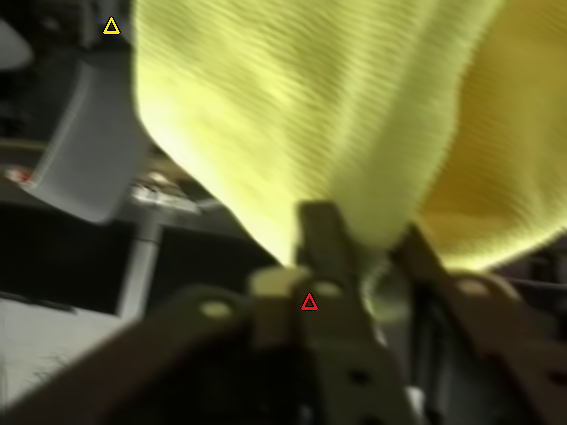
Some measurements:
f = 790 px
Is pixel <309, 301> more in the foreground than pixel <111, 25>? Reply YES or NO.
YES
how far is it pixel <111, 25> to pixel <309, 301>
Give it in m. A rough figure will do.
~2.22 m
